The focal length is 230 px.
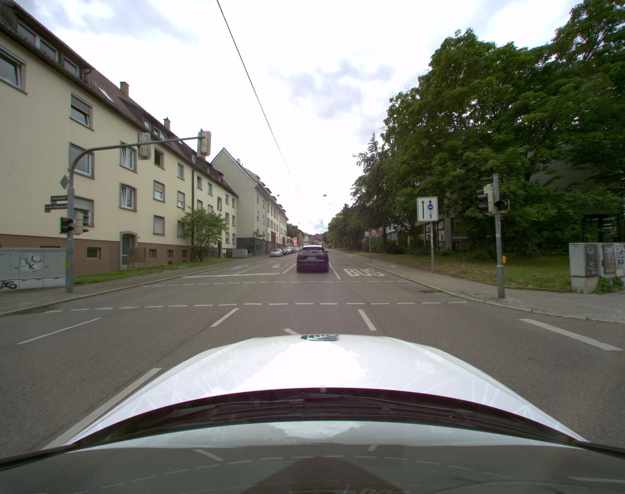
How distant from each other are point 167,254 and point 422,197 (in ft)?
70.6

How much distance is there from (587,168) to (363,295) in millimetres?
30169

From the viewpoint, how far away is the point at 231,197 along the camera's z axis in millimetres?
36926

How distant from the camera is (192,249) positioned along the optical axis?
2426 cm

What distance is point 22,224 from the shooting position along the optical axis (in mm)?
10797

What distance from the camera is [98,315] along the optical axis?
5.87 metres

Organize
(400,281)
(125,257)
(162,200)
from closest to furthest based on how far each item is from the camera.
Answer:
1. (400,281)
2. (125,257)
3. (162,200)

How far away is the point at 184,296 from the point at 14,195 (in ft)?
33.7

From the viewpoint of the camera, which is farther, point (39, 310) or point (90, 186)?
point (90, 186)

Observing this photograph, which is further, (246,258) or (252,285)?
(246,258)

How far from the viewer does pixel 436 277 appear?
1079 cm

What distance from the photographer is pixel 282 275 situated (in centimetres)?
1306

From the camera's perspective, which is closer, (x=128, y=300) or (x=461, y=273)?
(x=128, y=300)

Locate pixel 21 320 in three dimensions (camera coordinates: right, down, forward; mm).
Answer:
(-7376, 1837, 5832)

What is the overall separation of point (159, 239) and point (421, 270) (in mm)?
20712

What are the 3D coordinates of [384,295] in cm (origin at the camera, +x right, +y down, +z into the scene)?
(212, 155, 733)

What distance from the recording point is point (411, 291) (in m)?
8.28

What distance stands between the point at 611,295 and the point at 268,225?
1909 inches

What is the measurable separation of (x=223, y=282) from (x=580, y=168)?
28.7 meters

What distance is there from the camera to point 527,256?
15818mm

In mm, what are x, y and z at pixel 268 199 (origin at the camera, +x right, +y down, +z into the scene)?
(-10075, -9460, 48304)

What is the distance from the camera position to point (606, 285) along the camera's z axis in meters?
7.02

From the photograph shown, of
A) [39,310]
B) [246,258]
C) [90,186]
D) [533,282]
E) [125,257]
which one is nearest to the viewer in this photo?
[39,310]
